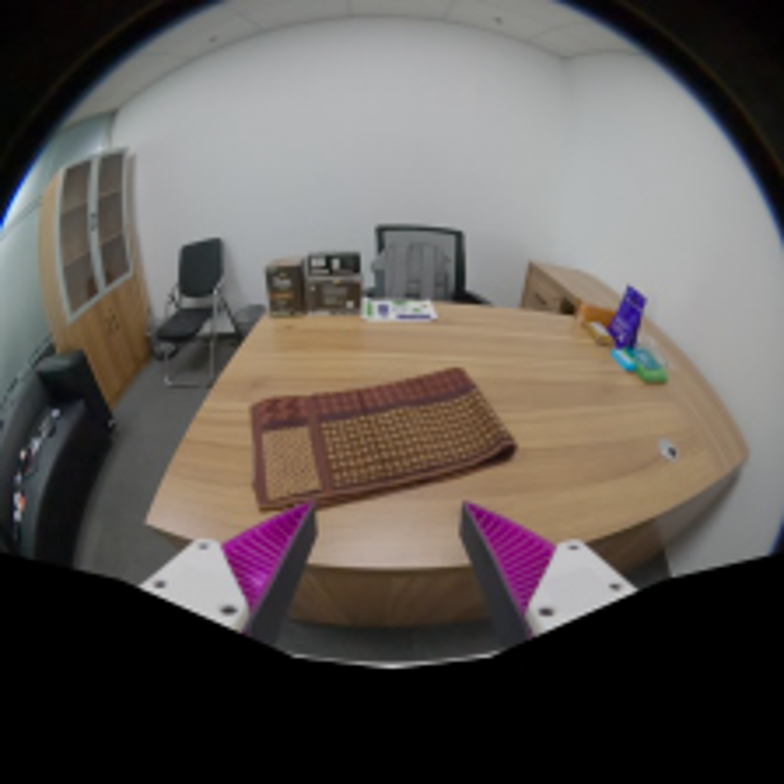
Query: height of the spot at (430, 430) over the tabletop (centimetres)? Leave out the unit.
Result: 2
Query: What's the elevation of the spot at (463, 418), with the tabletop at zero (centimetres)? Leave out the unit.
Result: 2
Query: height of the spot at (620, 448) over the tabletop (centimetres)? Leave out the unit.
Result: 0
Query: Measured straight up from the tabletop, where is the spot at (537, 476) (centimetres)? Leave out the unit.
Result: 0
